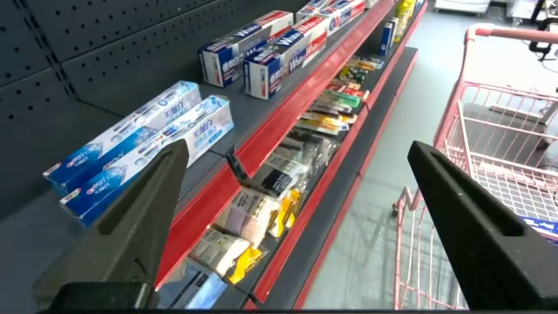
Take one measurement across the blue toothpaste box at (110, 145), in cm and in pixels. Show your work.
True size ≈ 19.9 cm
Edge pixels: (53, 185), (198, 87)
Size in pixels = √((198 − 53)² + (185 − 87)²) = 175 px
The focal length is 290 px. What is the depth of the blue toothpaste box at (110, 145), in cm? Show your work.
Distance from the camera = focal length × true size / size in pixels = 290 × 19.9 / 175 = 33.0 cm
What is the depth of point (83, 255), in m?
0.074
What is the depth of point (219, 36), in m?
0.693
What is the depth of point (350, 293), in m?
1.147
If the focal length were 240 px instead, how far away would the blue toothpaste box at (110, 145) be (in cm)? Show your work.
Distance from the camera = focal length × true size / size in pixels = 240 × 19.9 / 175 = 27.3 cm
